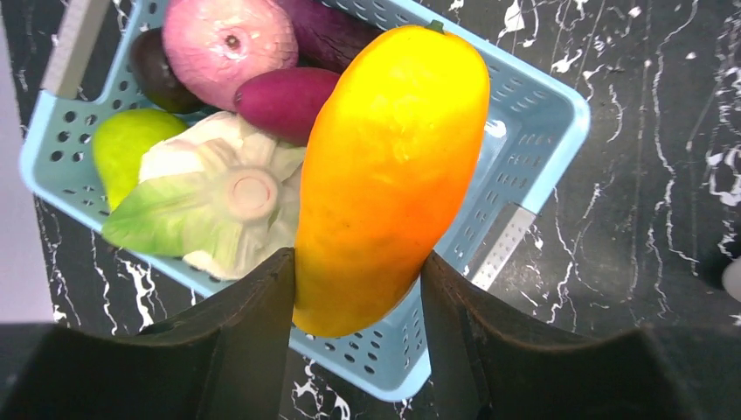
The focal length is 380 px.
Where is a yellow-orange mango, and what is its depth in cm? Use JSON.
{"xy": [393, 166], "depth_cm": 10.3}
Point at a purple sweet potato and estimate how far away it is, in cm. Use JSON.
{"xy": [280, 96], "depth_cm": 20.3}
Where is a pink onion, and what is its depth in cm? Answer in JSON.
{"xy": [227, 39], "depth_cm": 20.9}
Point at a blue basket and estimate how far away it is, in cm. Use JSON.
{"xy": [542, 131], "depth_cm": 22.8}
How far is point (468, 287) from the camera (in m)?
0.103
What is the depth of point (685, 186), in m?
0.269
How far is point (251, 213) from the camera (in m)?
0.232
